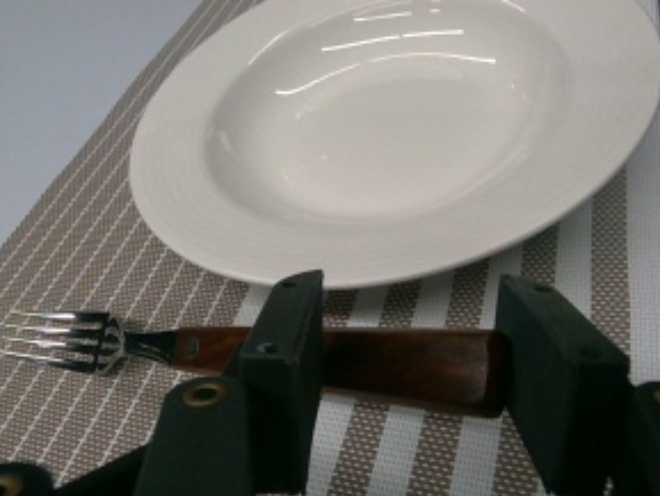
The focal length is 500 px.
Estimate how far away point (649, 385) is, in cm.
6.9
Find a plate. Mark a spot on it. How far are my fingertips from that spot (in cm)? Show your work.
Where the fingertips would meet: at (399, 303), depth ≈ 11.2 cm
Plate: at (391, 126), depth ≈ 23.2 cm
Forward = object depth - fingertip depth = 23.2 - 11.2 = 12.0 cm
Right of the fingertips ≈ 0.6 cm
Down from the fingertips ≈ -7.5 cm
Straight-line distance = √(forward² + right² + down²) = √(12.0² + 0.6² + (-7.5)²) = 14.2 cm
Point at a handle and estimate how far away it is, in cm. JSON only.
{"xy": [380, 362], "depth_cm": 10.1}
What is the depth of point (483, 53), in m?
0.24
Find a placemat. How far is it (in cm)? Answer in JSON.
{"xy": [26, 275], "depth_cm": 23.7}
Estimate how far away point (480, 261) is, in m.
0.18
